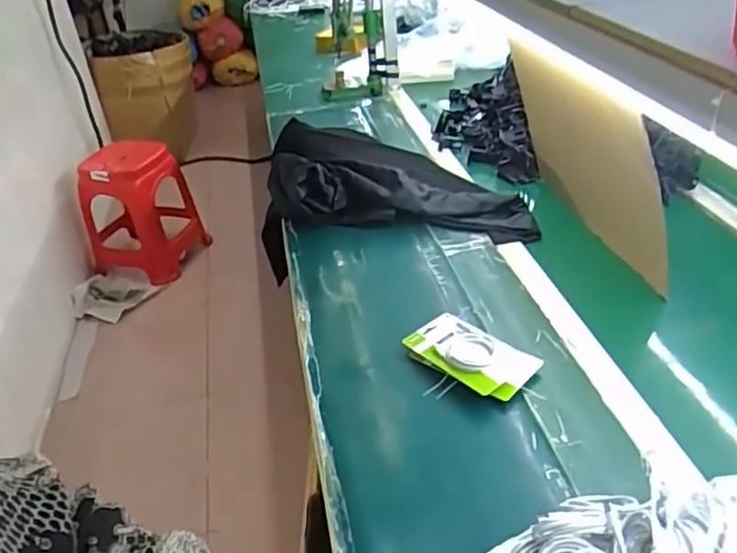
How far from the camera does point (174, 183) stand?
239.2 centimetres

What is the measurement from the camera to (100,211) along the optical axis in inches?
93.64

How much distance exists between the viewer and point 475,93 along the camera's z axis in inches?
63.98

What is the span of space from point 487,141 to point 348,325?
686 millimetres

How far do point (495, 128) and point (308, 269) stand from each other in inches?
23.69

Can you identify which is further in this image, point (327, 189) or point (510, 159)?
point (510, 159)

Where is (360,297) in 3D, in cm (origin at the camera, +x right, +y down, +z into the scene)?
(-1.5, 3.7, 111.8)

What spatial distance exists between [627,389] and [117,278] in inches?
81.15

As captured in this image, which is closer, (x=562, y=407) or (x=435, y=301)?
(x=562, y=407)

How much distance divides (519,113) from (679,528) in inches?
43.14

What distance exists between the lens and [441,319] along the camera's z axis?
98.3 centimetres

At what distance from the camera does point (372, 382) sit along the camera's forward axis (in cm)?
93.2

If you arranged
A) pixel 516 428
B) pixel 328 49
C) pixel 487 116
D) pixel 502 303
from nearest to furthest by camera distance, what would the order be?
pixel 516 428 → pixel 502 303 → pixel 487 116 → pixel 328 49

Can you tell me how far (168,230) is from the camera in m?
2.709

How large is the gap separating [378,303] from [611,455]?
1.535 feet

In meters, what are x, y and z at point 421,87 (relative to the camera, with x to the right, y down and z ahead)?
(0.171, -0.607, 1.988)

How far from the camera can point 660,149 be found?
1306 mm

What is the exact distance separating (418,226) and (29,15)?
1.959 m

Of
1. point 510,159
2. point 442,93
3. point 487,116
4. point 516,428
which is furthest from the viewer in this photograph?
point 442,93

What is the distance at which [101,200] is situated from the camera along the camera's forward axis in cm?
234.5

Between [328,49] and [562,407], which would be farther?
[328,49]

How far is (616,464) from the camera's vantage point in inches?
30.33

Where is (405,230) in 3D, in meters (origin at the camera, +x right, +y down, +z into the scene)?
(0.075, -0.094, 1.264)
